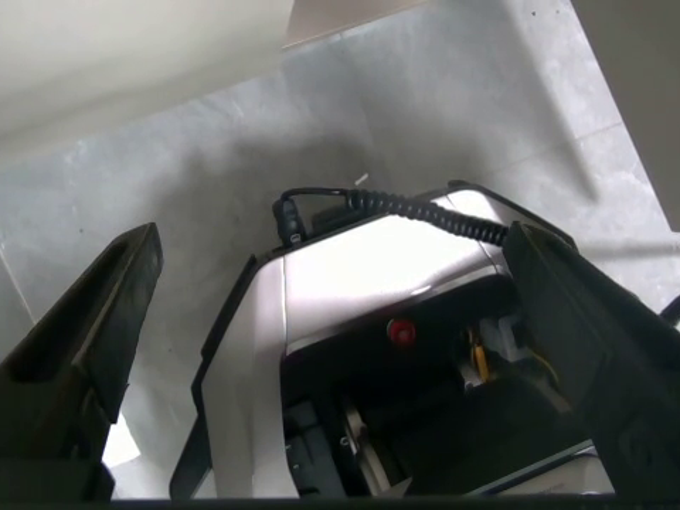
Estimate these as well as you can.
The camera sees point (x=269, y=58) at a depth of 50.3 cm.
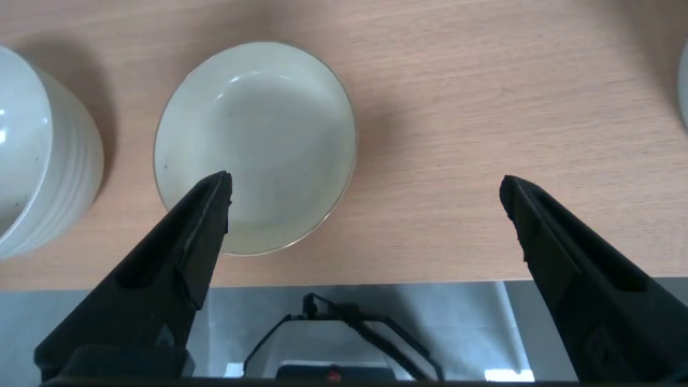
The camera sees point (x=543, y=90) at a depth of 24.2 cm.
